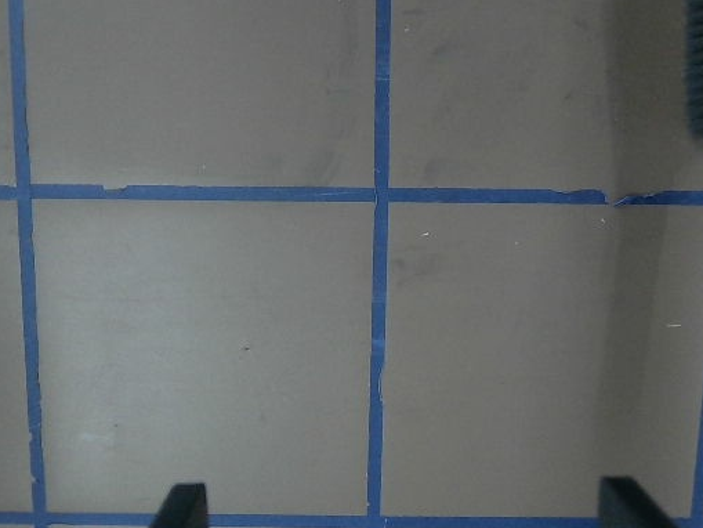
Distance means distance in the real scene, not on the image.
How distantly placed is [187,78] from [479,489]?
35.7cm

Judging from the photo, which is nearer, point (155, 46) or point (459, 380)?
point (155, 46)

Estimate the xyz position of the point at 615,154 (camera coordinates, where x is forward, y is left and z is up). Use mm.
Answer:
(433, -180, 75)

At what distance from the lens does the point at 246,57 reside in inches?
16.75

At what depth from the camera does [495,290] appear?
0.448m

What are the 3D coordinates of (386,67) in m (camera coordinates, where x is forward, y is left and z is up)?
(0.426, -0.023, 0.132)

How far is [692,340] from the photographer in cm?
45.2

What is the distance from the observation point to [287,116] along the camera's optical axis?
0.431 metres

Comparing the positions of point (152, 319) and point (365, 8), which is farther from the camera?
point (152, 319)

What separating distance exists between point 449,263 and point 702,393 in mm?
207

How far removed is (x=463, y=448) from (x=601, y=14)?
0.314 meters

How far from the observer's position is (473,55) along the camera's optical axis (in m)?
0.424

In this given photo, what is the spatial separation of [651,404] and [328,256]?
0.839 feet

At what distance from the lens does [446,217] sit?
1.444 ft

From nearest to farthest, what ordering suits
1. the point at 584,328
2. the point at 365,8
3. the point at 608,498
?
the point at 608,498 < the point at 365,8 < the point at 584,328

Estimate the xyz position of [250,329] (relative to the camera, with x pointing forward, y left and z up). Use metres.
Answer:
(0.453, 0.071, -0.046)

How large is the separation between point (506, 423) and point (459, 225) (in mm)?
148

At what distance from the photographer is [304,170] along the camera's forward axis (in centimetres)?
43.6

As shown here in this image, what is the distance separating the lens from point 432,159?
43.5 centimetres

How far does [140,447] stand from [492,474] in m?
0.257

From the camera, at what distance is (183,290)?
0.449 metres

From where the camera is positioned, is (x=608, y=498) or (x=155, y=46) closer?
(x=608, y=498)

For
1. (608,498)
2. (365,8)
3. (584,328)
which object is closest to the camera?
(608,498)
